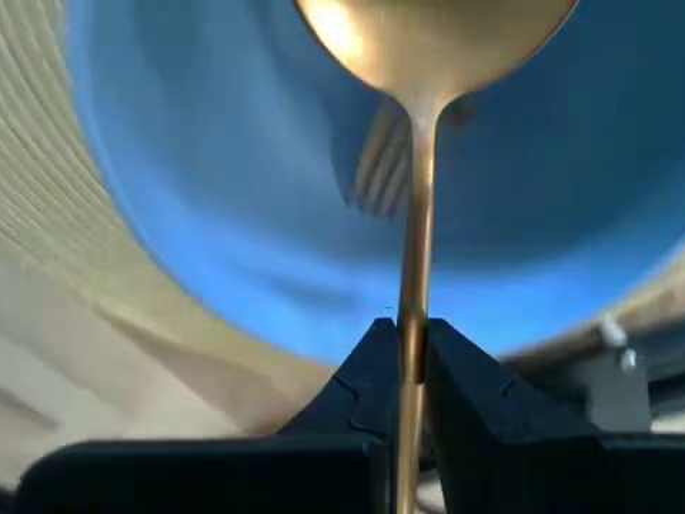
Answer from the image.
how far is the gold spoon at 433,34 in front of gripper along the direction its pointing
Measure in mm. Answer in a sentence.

Projected onto the approach axis, the distance from the fingertips to the gold spoon at 433,34 comes to 18 mm.

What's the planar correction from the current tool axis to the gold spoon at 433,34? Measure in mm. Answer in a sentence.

In the gripper's frame, pointing the fingers straight at the gold spoon at 433,34 calls for a shift of 3 mm to the right and 66 mm up.

